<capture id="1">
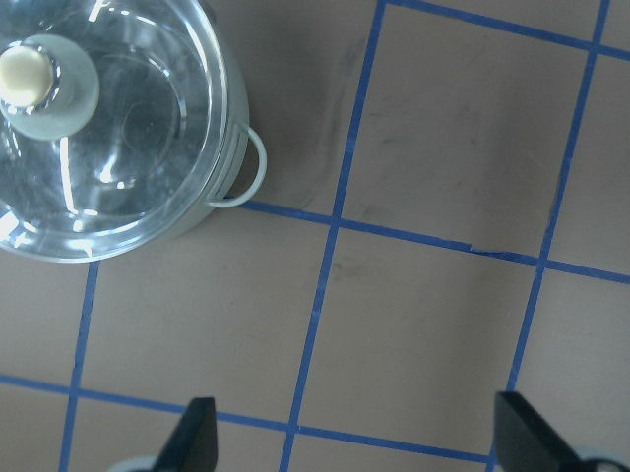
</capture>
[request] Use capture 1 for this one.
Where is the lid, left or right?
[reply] left
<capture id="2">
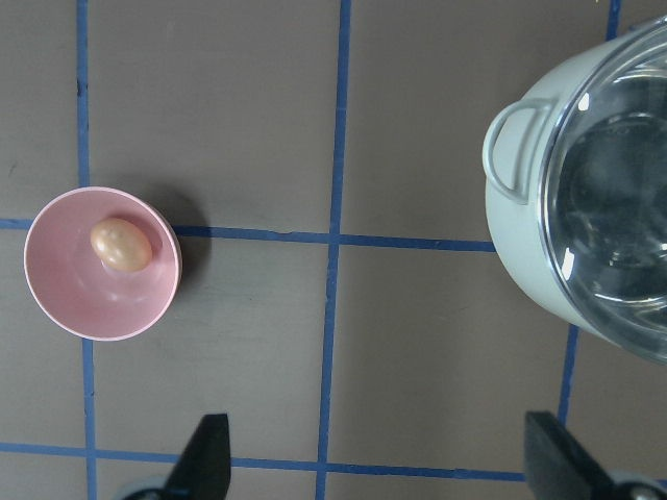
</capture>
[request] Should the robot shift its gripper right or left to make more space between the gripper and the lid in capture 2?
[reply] left
